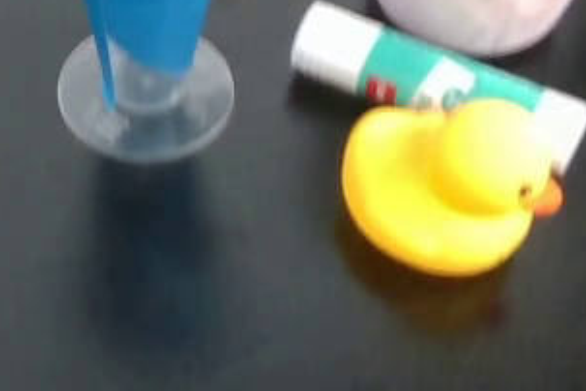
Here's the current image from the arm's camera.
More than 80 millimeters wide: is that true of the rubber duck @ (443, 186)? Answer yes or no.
no
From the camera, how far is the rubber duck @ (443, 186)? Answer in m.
roughly 0.288 meters
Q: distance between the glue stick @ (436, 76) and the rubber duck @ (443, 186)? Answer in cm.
roughly 4.8 centimeters
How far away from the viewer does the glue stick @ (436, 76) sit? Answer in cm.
roughly 32.4 centimeters
